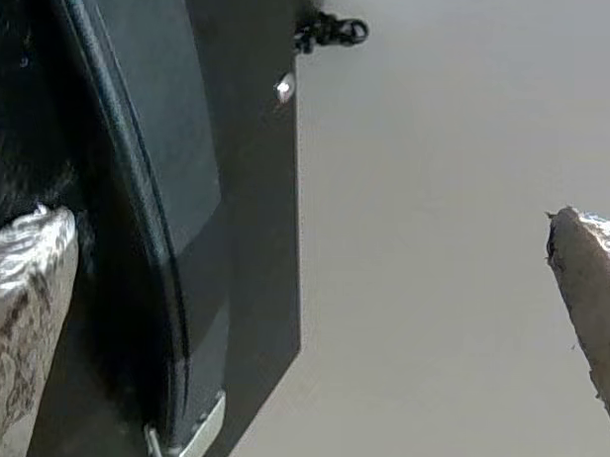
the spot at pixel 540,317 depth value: 37.5 cm.
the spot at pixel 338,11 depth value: 40.6 cm.
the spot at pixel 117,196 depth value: 11.8 cm.
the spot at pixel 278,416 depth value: 43.4 cm.
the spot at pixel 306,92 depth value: 41.3 cm.
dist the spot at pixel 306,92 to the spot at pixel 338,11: 5.2 cm.
